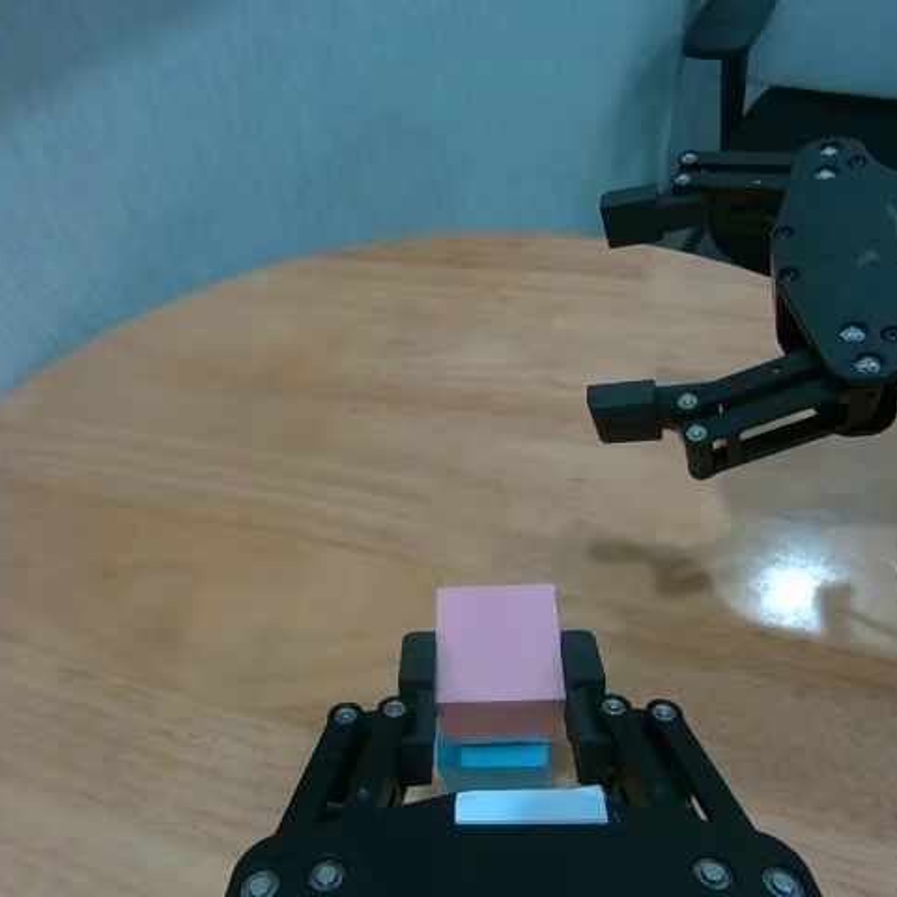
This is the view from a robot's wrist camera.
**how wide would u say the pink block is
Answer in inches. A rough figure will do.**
Approx. 1 inch.

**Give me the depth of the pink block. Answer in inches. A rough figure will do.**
Approx. 7 inches.

